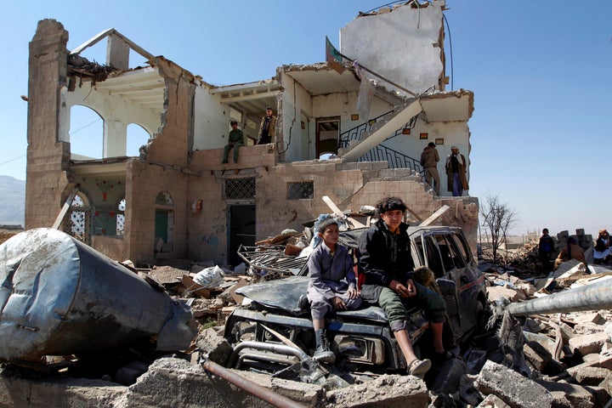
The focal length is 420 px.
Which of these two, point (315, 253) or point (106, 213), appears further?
point (106, 213)

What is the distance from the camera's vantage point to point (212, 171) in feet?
46.8

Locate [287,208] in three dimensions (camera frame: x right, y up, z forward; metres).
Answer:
(-0.57, -0.15, 13.06)

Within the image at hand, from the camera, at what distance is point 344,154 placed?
42.4ft

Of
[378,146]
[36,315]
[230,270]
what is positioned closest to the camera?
[36,315]

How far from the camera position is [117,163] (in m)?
12.7

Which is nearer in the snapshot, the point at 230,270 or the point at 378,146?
the point at 230,270

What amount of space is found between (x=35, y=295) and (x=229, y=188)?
34.6 feet

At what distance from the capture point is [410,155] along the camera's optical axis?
16094mm

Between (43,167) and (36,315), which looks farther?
(43,167)

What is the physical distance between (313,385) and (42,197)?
45.7ft

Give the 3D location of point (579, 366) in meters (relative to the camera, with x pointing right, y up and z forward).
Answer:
(3.10, -1.84, 4.72)

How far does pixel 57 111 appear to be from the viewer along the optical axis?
44.3ft

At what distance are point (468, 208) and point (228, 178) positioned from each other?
299 inches

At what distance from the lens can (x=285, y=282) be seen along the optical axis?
4.42 meters

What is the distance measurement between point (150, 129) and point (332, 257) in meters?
16.6

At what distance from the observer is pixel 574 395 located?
3.58m

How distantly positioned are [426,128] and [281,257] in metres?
9.96

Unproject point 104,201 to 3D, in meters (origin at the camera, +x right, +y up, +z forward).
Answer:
(-7.80, 0.08, 16.17)

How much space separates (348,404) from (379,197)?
31.3 ft

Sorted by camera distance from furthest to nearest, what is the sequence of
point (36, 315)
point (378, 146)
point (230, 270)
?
point (378, 146)
point (230, 270)
point (36, 315)

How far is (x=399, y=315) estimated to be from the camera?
130 inches

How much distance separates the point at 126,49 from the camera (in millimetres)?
15492
